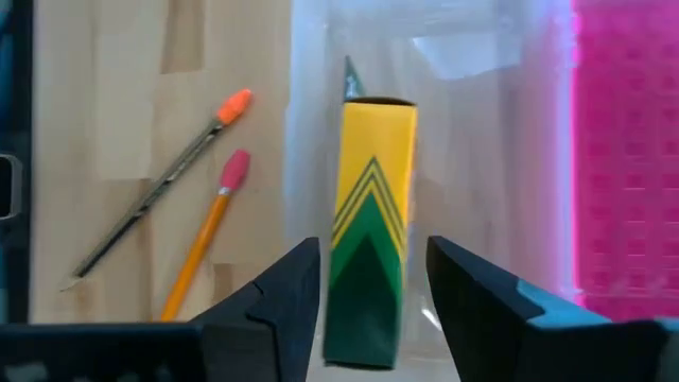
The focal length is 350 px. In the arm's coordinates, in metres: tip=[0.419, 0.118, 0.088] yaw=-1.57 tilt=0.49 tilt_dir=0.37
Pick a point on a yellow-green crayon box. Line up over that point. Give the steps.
Yellow-green crayon box: pixel (368, 260)
Spot straight below the gripper: (379, 250)
Gap right in the image ≈ -0.003 m
Gap up in the image ≈ -0.003 m
Image right, in the arm's axes = (cos(yaw), sin(yaw)) = (cos(-1.57), sin(-1.57)) = (0.001, -1.000)
Image up, in the arm's axes = (-sin(yaw), cos(yaw)) = (1.000, 0.001)
Move = gap right × image right + gap up × image up = -0.003 × (0.001, -1.000) + (-0.003) × (1.000, 0.001) = (-0.003, 0.003) m
Goal = tip + move = (0.419, 0.118) + (-0.003, 0.003) = (0.416, 0.121) m
Length of the move = √((-0.003)² + 0.003²) = 0.004 m
Lined up before the move (within 0.02 m)? 0.004 < 0.02, so yes
